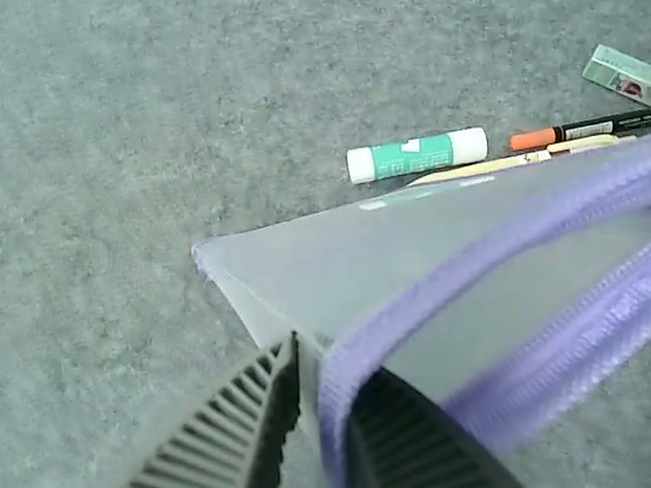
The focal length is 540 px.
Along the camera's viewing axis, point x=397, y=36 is 0.37 meters out.
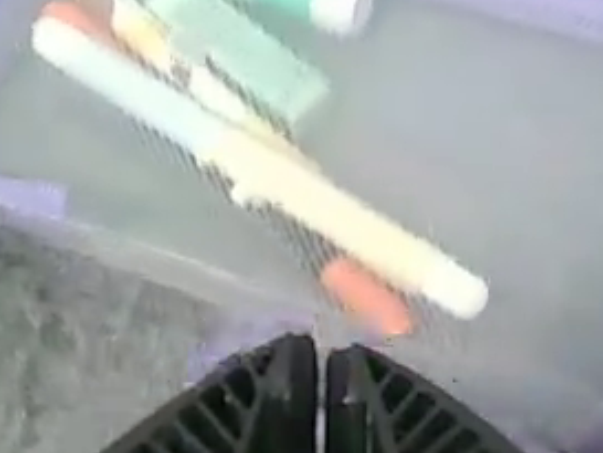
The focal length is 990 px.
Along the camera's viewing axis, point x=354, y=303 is 0.26 meters out.
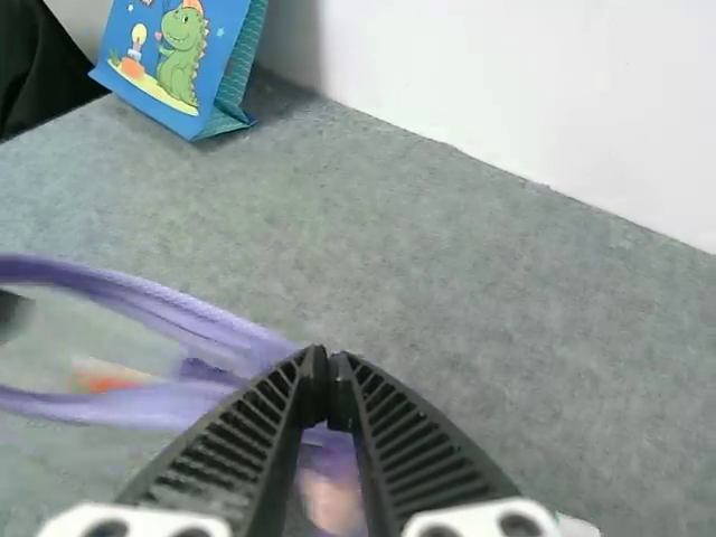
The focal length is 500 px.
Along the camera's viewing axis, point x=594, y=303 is 0.37 meters out.
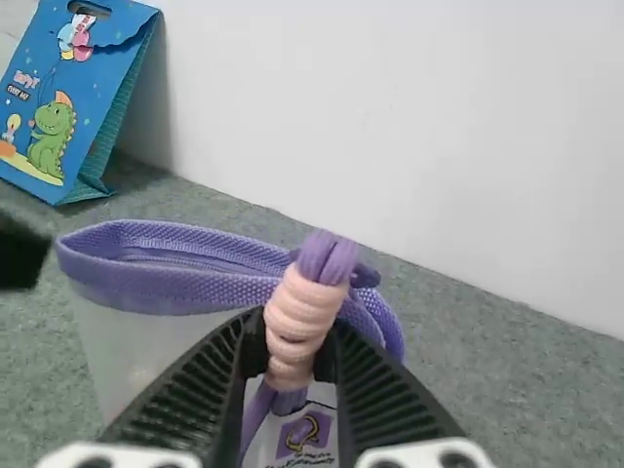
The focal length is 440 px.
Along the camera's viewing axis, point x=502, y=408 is 0.37 meters out.
